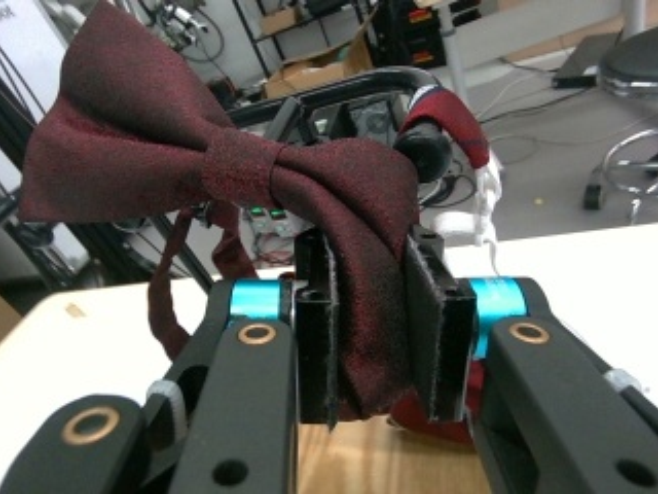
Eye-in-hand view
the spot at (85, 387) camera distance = 375mm.
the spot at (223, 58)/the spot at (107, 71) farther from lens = The spot at (223, 58).
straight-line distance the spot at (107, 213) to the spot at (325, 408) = 73mm.
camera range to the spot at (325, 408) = 83mm.
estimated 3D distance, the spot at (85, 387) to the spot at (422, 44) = 2531mm.
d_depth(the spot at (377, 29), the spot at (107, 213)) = 2335mm.
